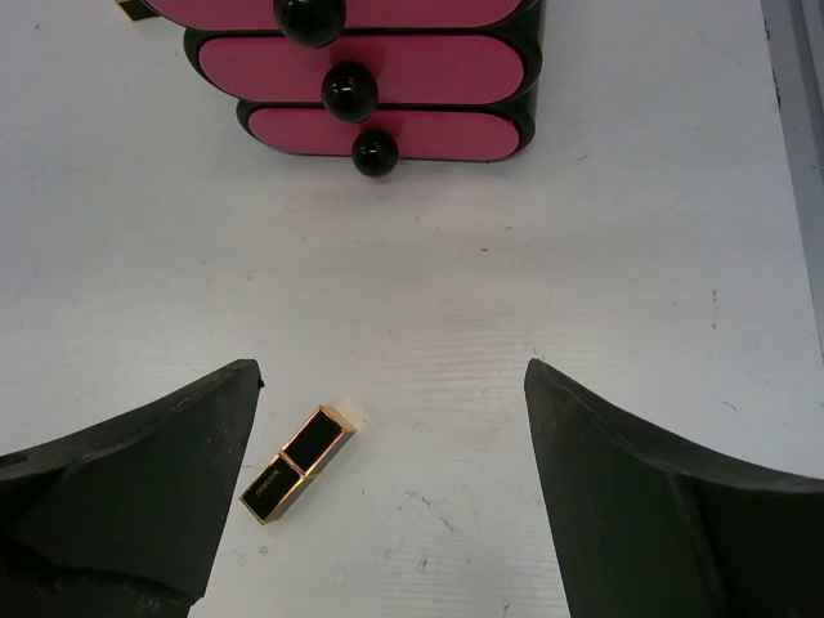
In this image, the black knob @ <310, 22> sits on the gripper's left.
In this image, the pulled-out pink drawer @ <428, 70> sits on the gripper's right.
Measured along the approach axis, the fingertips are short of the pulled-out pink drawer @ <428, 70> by 0.18 meters.
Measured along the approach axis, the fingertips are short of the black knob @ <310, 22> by 0.15 meters.
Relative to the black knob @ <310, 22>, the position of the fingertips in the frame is lower.
